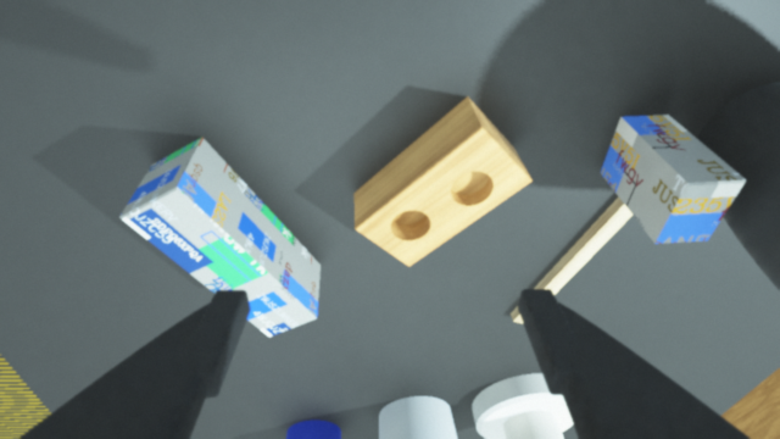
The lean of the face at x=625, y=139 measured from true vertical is 0°.
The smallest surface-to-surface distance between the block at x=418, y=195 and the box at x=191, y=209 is 44 mm.
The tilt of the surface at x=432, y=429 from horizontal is 86°.
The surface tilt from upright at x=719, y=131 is 16°.
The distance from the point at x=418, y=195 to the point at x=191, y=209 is 95 mm.
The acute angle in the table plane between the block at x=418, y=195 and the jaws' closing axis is 44°.
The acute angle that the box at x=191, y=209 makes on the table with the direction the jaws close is 63°.
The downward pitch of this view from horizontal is 49°.
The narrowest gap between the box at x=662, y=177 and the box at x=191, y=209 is 163 mm.
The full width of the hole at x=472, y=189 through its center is 19 mm.
